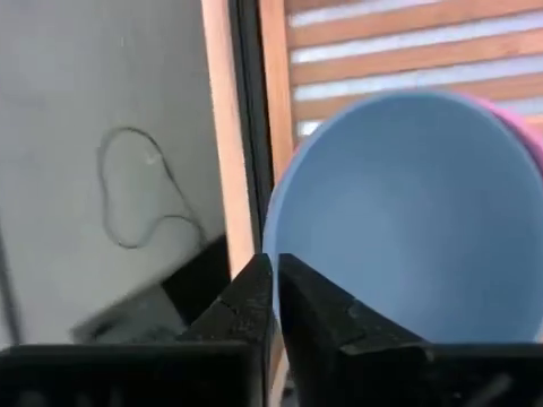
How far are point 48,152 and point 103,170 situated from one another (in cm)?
23.8

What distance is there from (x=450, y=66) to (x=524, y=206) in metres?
0.120

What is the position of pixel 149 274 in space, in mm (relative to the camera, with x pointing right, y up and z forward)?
(-425, -247, 1240)

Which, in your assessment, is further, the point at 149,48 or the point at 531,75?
the point at 149,48

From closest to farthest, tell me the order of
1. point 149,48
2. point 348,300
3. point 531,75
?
point 348,300, point 531,75, point 149,48

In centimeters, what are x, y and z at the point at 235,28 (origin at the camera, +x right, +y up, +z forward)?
(-2.8, 13.2, 27.6)

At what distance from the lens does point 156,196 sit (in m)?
1.193

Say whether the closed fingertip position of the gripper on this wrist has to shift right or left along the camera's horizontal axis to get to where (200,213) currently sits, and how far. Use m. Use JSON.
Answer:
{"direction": "left", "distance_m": 0.231}

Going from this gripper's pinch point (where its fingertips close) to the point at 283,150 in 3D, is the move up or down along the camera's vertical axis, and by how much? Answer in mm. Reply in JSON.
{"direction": "up", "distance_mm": 60}

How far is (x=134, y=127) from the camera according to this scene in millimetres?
1173

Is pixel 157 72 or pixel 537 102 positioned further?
pixel 157 72

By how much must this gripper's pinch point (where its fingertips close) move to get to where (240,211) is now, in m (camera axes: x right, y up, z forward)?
(-0.028, 0.013, 0.206)

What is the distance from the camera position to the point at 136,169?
1.192 m

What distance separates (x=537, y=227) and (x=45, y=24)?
147.2 cm

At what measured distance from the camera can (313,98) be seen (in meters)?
0.284

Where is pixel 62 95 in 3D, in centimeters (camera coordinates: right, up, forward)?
(-72.3, 37.4, 120.5)

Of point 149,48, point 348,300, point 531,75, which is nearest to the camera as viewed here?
point 348,300

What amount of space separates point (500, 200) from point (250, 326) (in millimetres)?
173

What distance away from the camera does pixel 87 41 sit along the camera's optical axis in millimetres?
1158

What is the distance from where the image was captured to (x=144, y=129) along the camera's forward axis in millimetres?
1166

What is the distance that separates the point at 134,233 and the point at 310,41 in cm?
110.2

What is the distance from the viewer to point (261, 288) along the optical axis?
0.262ft

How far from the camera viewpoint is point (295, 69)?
28.1 cm

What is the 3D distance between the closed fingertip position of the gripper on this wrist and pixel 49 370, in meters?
0.080

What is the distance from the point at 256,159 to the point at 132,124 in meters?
1.012

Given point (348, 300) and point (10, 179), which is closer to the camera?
point (348, 300)

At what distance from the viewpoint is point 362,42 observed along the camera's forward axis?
272 mm
